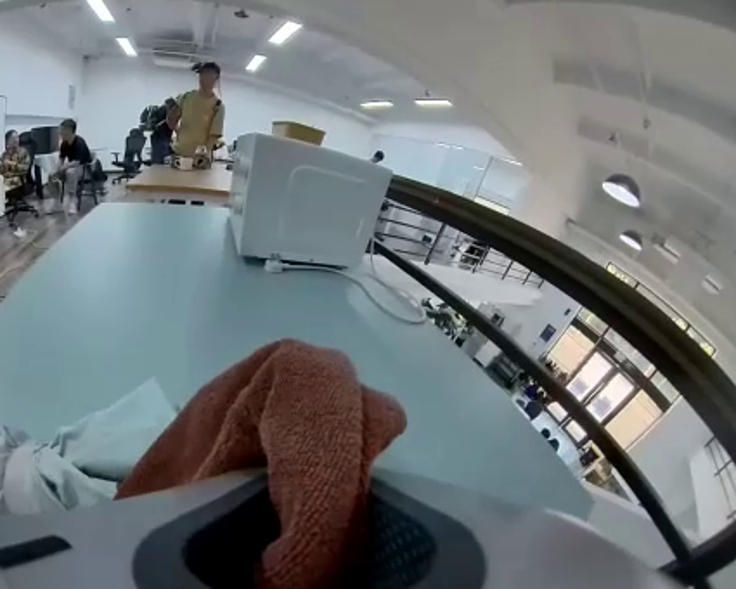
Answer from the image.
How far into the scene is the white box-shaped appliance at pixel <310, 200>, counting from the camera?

51.7 cm

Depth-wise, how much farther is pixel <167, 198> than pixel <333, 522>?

99.1 cm

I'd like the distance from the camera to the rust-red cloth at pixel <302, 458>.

7.0 cm

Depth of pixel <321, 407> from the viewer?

8.0 cm

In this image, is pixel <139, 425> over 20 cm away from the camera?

no

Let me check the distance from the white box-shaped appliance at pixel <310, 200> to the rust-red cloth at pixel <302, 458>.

51.9 cm

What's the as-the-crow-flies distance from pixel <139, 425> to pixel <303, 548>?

11.9 cm

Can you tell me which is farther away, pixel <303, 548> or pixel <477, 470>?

pixel <477, 470>

